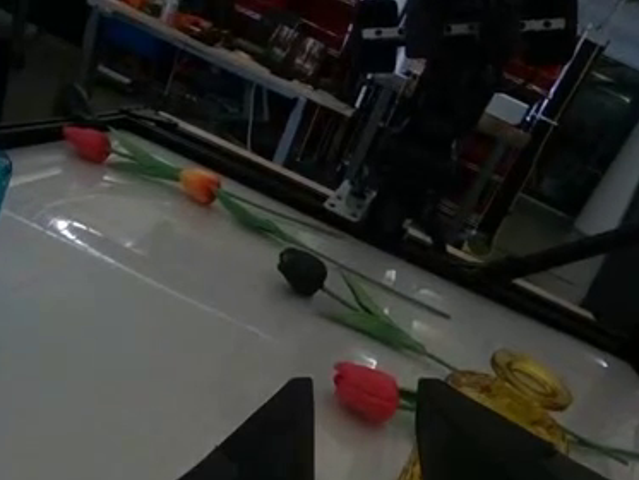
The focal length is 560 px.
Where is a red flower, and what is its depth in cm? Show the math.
Position in the image: (369, 396)
Edge pixels: (336, 387), (398, 402)
Size in pixels = √((398 − 336)² + (402 − 387)²) = 64 px
True size ≈ 4.3 cm
Depth = focal length × true size ÷ size in pixels = 560 × 4.3 ÷ 64 = 37.6 cm
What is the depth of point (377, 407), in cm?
36.9
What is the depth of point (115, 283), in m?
0.403
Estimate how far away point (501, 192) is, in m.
3.621
